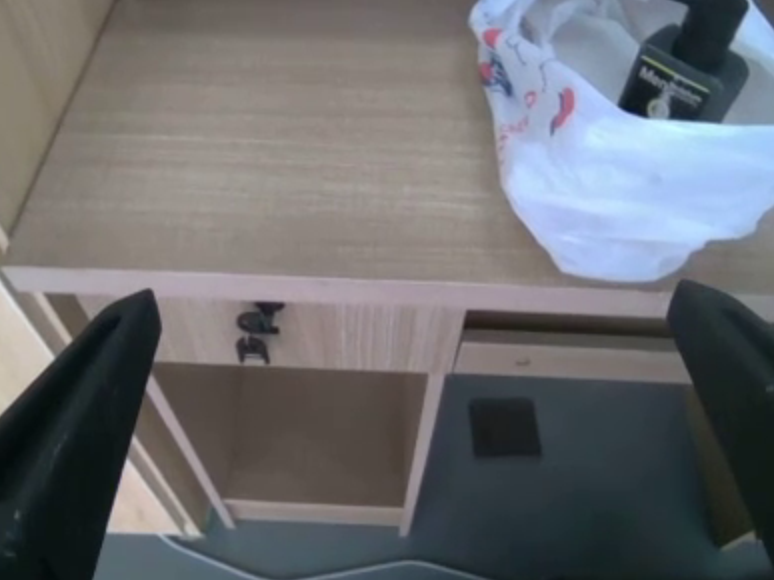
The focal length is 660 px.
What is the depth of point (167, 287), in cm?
43.6
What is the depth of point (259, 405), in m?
1.025
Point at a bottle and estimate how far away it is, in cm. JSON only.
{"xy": [691, 73], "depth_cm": 39.5}
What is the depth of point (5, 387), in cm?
58.7
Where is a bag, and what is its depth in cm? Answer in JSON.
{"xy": [633, 187], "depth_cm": 36.7}
